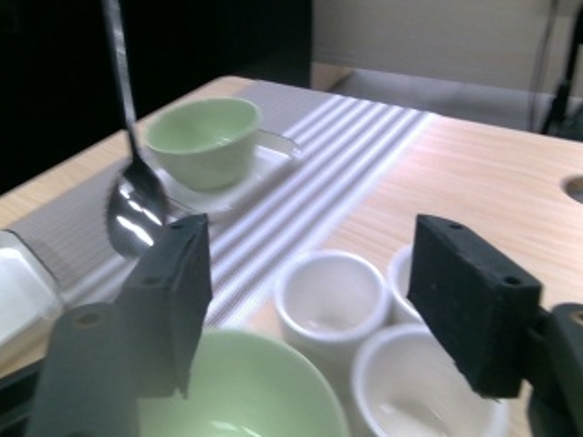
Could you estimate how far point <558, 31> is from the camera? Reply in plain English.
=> Close to 121.9 centimeters.
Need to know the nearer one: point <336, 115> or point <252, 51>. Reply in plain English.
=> Point <336, 115> is nearer the lens.
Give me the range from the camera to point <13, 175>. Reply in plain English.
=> About 83.7 centimeters from the camera.
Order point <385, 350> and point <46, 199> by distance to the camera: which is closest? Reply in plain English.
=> Point <385, 350>.
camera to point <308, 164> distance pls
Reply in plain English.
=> That's 44.6 centimeters.
